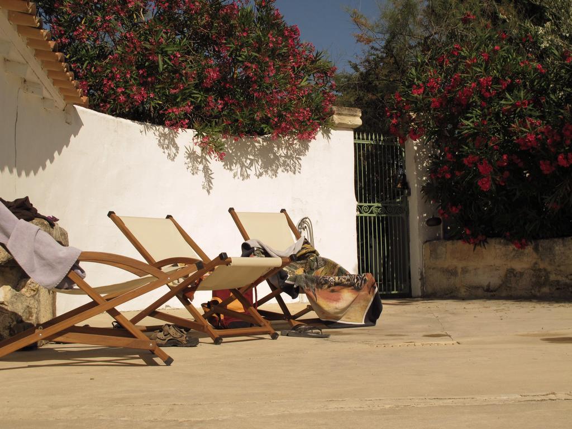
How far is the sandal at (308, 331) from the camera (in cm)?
477.3
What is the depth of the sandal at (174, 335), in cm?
421.9
